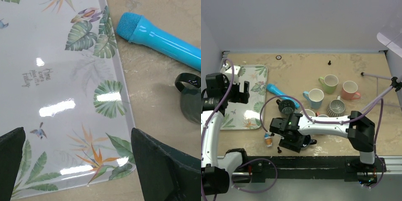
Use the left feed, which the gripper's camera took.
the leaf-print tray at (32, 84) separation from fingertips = 22.3 cm
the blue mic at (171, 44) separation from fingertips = 25.5 cm
